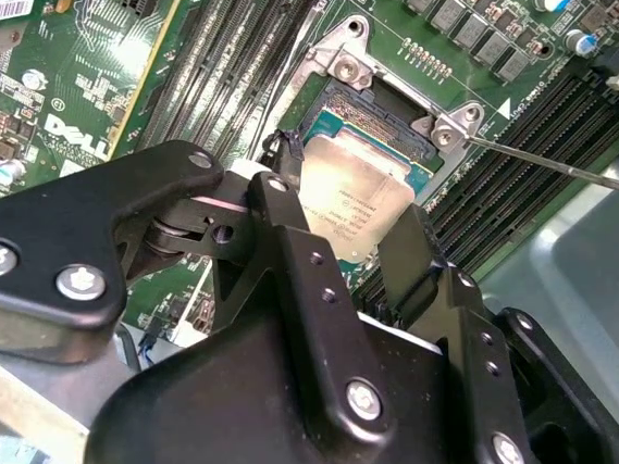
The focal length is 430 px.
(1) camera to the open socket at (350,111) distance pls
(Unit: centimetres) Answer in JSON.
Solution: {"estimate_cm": 17}
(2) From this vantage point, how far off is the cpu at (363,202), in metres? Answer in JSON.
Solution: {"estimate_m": 0.15}
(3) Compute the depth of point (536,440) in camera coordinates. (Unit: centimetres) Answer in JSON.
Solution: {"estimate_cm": 10}
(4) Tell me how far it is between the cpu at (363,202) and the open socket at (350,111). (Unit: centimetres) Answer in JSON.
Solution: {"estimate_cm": 4}
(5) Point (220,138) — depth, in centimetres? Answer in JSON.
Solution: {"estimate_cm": 17}
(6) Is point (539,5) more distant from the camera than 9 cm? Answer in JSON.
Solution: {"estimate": true}
